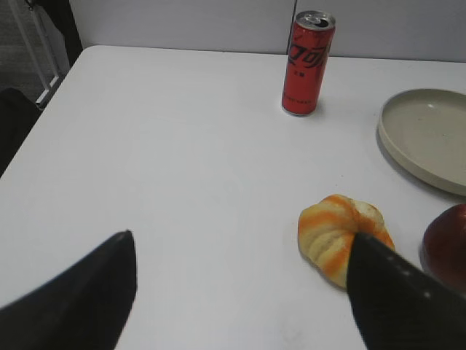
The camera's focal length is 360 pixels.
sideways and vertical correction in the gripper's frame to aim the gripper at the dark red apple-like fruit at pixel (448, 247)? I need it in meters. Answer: Right: 0.18m and down: 0.10m
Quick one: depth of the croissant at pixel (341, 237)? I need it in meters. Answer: About 0.32m
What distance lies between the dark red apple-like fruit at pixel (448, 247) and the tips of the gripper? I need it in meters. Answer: About 0.27m
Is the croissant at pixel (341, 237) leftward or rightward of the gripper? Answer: Right
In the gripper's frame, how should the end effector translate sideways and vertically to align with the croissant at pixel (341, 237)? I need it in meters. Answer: Right: 0.09m and down: 0.10m
